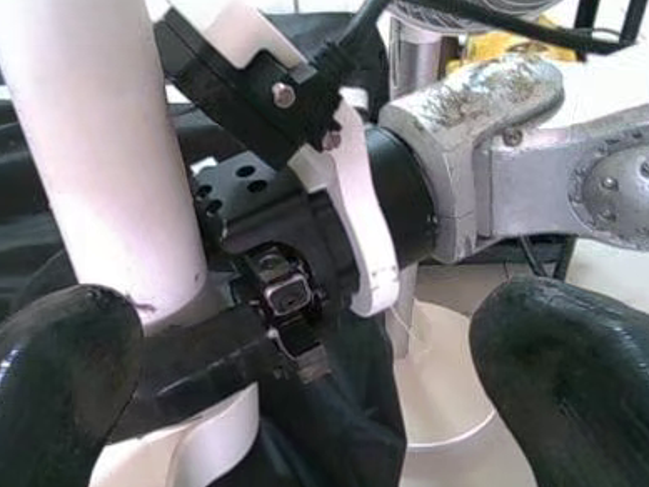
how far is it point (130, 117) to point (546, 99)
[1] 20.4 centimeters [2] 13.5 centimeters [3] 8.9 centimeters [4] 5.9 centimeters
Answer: 2
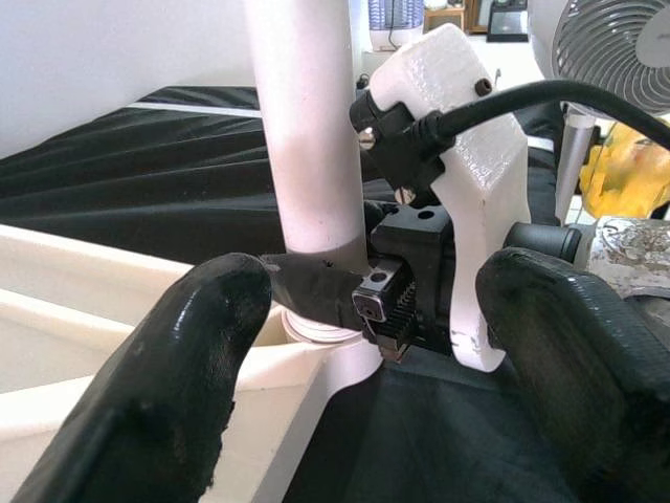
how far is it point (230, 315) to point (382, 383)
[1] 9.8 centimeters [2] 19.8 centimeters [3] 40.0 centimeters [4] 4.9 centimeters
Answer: 2
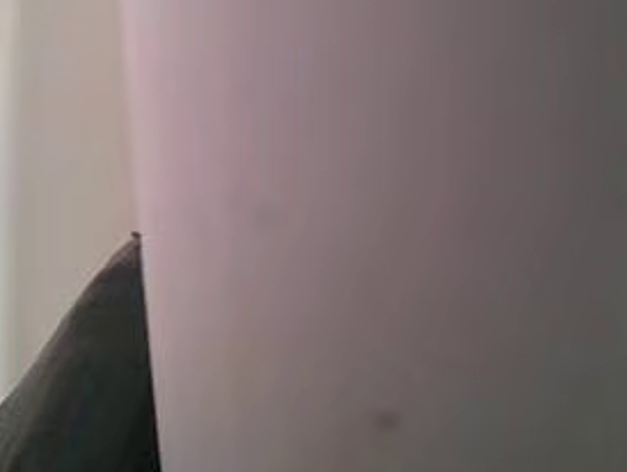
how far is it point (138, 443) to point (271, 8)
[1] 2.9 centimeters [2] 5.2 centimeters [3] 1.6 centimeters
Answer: 1
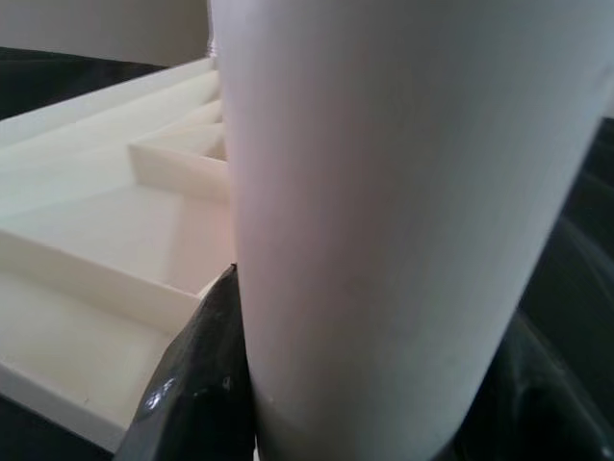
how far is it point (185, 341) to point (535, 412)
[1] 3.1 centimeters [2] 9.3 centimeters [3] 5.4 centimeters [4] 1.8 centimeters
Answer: 3
